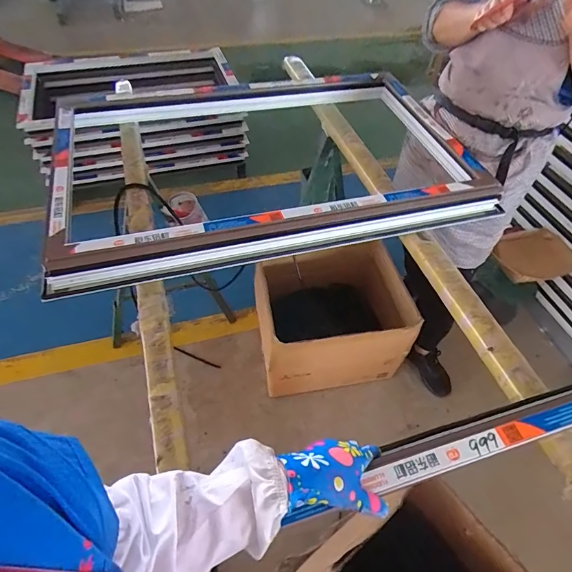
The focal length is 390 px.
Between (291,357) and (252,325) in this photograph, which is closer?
(291,357)

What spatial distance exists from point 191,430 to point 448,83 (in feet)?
4.65

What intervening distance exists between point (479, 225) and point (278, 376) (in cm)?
80.1

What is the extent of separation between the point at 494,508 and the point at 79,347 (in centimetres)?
170.1

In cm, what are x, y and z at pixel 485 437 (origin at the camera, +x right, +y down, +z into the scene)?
(26.6, 20.3, 52.0)

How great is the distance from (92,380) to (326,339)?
996 mm

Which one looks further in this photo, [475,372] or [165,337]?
[475,372]

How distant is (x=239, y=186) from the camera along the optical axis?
2371 millimetres

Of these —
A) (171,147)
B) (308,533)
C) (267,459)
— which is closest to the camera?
(267,459)

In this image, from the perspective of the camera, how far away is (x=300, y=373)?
1.38 m

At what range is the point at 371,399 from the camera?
5.142ft

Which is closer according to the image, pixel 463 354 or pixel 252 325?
pixel 463 354

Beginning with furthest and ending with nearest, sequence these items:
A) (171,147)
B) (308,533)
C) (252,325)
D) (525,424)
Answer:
(171,147) > (252,325) > (308,533) > (525,424)

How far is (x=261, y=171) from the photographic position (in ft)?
8.01

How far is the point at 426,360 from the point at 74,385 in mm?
1400

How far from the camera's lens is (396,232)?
0.88 m

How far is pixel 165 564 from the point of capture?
1.164ft

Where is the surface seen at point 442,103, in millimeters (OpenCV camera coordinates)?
(412, -483, 1031)

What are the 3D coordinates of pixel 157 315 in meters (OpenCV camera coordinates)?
(-0.231, 0.054, 0.700)

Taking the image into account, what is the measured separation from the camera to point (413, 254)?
87.7cm

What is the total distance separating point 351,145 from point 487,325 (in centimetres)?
65.8

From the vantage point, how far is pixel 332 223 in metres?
0.81

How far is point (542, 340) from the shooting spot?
174.2 cm
